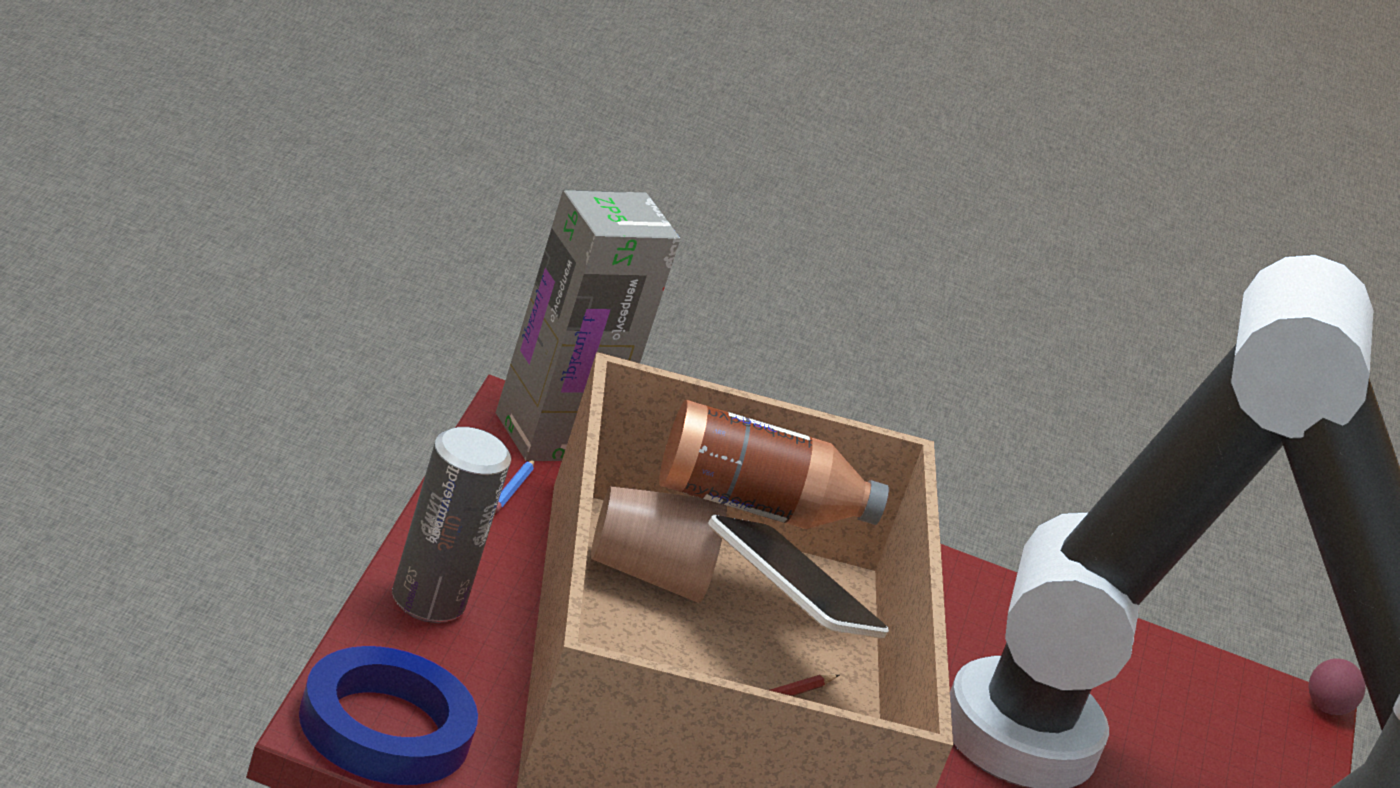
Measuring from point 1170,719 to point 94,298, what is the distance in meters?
1.937

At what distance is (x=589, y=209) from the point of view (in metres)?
2.475

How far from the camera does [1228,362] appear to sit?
223.7 centimetres

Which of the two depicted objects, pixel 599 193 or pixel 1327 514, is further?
pixel 599 193

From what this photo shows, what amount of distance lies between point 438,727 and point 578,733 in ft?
0.363

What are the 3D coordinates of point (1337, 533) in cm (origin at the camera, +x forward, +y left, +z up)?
(220.7, -41.8, -9.2)

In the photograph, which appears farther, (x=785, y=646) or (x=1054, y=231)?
(x=1054, y=231)

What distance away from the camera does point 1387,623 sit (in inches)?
86.68

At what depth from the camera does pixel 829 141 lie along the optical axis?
5.030 meters

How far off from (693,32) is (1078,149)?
24.80 inches

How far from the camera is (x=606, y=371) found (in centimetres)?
246.6

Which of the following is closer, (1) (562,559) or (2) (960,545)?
(1) (562,559)

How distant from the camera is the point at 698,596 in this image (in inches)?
95.04

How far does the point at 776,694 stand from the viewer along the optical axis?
7.093ft

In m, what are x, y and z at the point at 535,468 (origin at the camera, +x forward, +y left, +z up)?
(2.539, 0.124, -0.056)

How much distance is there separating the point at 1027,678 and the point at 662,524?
0.280m

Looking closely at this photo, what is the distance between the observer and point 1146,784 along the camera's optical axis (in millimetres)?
2414
